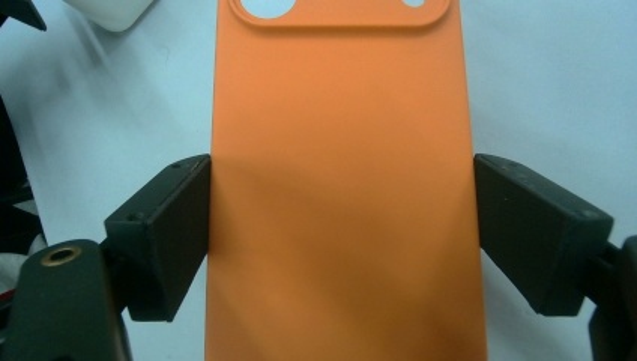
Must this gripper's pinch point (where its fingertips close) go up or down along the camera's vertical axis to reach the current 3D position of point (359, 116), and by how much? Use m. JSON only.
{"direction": "up", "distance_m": 0.024}

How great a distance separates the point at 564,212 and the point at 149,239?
3.16 inches

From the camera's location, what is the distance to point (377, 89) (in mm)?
91

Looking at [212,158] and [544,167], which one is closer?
[212,158]

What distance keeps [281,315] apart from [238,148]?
0.046 metres

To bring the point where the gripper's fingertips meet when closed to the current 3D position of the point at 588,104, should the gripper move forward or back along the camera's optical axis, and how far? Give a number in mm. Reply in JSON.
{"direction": "forward", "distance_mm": 22}

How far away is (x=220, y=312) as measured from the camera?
3.32 inches

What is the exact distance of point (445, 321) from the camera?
85 mm

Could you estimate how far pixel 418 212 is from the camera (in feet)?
0.288

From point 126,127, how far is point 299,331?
23.3 centimetres

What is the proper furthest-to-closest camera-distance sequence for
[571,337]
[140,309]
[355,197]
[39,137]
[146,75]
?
[39,137] → [146,75] → [571,337] → [355,197] → [140,309]

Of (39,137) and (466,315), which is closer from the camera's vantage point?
(466,315)

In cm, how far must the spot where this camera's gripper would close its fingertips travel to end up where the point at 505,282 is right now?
7.4

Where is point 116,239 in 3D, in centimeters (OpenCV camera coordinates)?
(-3.9, 1.2, 6.3)

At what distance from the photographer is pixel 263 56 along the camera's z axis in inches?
3.63

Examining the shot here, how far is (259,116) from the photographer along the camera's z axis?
0.091 metres

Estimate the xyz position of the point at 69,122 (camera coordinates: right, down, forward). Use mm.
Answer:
(-217, -50, 283)

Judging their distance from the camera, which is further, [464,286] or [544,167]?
[544,167]

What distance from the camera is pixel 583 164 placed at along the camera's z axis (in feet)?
0.422

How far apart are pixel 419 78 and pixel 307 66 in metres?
0.032

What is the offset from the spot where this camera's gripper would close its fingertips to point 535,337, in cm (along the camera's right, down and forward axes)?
(7.1, 5.1, 0.6)

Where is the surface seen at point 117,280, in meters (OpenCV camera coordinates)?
(-0.039, 0.020, 0.064)

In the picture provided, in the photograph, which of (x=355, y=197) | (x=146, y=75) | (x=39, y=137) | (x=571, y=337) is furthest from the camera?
(x=39, y=137)

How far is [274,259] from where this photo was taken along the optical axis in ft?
0.283

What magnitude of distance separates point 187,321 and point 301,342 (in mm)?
122

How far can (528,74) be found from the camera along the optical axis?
14.7cm

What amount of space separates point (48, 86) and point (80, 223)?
0.168m
